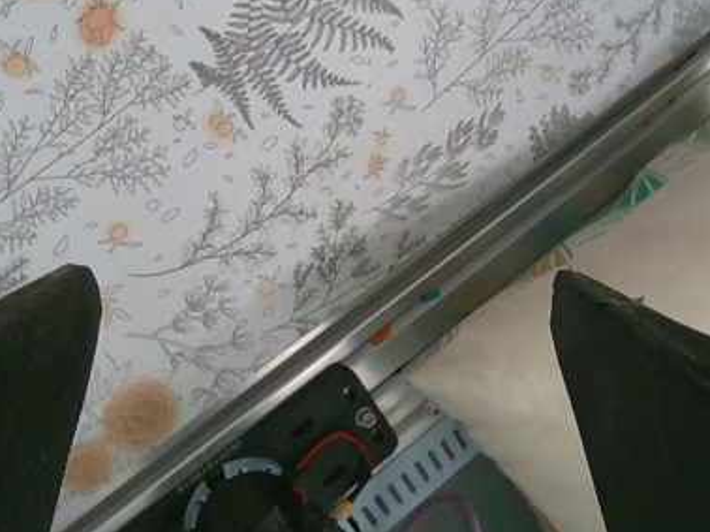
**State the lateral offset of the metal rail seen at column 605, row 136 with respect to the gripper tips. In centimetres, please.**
Right: 19.0cm.

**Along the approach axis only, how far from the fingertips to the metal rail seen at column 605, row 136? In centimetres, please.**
26.6cm.

